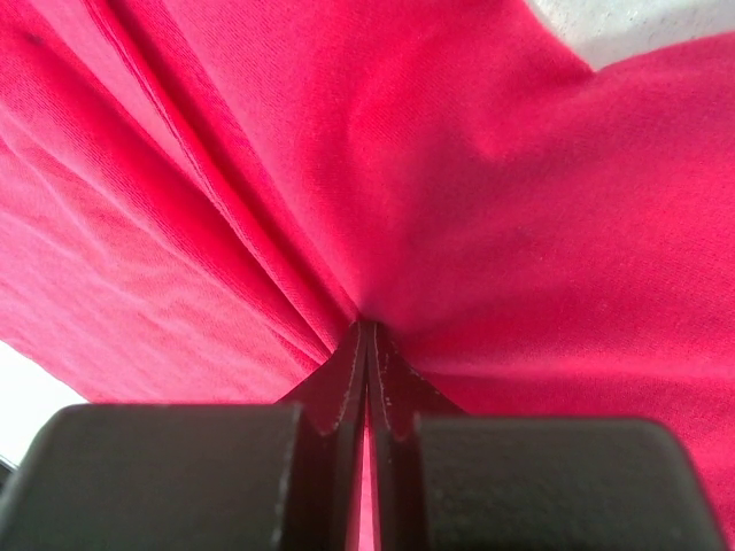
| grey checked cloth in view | NO |
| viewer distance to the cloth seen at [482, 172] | 0.11 m |
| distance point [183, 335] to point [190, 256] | 0.05 m |
